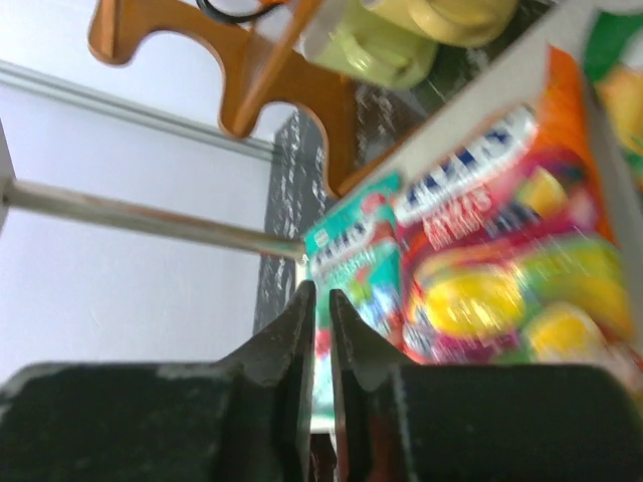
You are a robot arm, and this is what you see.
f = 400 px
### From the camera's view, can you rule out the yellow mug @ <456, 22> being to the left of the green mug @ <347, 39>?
yes

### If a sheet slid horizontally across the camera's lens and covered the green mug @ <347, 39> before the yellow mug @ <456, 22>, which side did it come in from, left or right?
left

